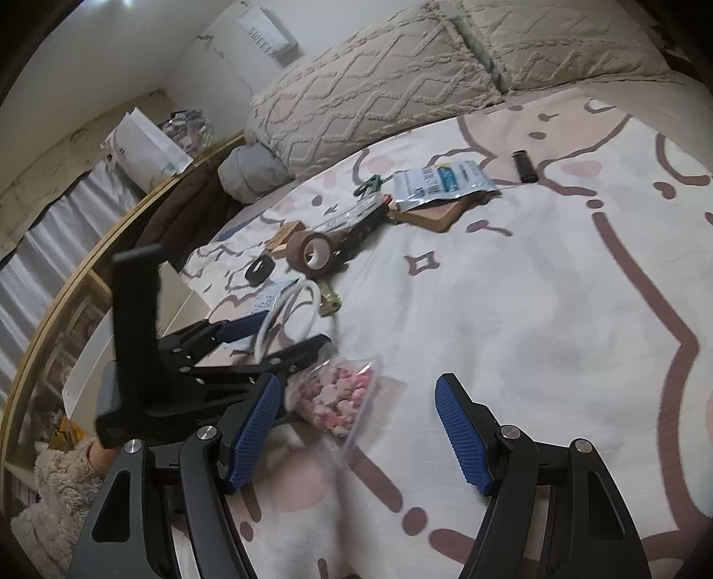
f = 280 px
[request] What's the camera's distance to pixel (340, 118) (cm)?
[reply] About 60.8 centimeters from the camera.
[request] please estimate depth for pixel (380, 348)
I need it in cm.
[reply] The depth is 16.3 centimeters.
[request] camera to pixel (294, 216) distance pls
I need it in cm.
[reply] Roughly 46.6 centimeters.
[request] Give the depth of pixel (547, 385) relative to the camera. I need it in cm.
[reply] 9.4 centimeters, roughly.
